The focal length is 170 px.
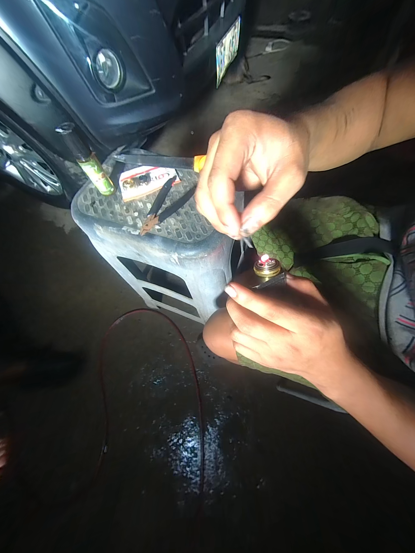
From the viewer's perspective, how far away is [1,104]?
53.6cm

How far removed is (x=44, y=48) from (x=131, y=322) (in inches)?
36.23

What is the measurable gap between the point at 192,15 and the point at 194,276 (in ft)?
3.515

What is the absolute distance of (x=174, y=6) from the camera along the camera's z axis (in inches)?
23.86

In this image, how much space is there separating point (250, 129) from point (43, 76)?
0.812 meters

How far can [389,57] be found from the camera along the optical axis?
0.766 metres

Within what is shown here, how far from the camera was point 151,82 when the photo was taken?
2.079 feet

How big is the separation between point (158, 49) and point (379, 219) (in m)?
0.835

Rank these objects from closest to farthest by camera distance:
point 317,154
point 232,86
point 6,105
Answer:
point 317,154 < point 6,105 < point 232,86

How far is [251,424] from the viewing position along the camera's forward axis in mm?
667

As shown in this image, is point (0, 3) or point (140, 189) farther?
point (0, 3)

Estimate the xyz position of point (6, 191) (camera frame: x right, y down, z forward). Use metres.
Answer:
(-1.313, -0.554, 1.139)

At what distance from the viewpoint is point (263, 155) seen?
136 millimetres

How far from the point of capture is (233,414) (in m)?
0.685

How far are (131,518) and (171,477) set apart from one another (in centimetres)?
23.8

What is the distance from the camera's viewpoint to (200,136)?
4.547 ft

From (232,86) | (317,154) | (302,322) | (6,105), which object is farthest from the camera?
(232,86)

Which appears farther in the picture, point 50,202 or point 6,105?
point 50,202

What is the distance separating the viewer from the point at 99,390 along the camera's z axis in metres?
0.744

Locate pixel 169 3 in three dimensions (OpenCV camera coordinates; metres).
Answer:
(-0.130, -0.921, 0.588)

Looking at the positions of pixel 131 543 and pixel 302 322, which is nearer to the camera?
pixel 302 322

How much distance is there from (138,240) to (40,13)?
65.2cm

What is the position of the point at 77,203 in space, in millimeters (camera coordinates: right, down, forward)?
(-261, -146, 349)
